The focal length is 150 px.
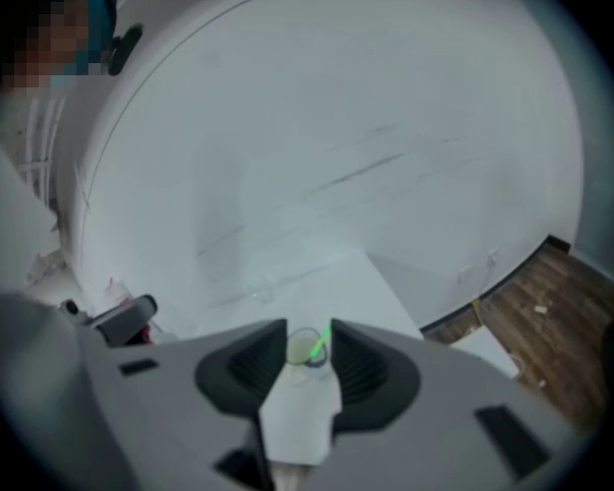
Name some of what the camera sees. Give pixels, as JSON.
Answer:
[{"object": "star stick", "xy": [317, 348]}]

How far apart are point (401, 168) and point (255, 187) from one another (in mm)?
537

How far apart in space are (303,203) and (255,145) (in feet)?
0.904

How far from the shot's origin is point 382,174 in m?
0.485

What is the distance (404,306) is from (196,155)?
1.185m

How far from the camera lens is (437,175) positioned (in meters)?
0.456

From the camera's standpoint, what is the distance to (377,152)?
0.459 meters

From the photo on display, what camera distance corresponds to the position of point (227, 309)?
664 mm

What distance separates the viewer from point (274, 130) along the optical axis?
455mm

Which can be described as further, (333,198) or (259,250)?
(259,250)

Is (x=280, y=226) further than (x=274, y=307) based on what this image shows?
Yes

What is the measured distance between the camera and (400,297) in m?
0.664

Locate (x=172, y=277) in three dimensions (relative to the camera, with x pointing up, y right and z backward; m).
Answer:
(-0.193, -0.826, -0.748)

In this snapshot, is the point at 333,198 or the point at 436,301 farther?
the point at 436,301

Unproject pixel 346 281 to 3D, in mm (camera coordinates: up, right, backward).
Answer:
(-118, 130, -491)

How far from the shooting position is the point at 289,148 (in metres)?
0.478

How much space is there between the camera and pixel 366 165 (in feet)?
1.572

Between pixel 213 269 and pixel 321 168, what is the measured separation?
677 mm
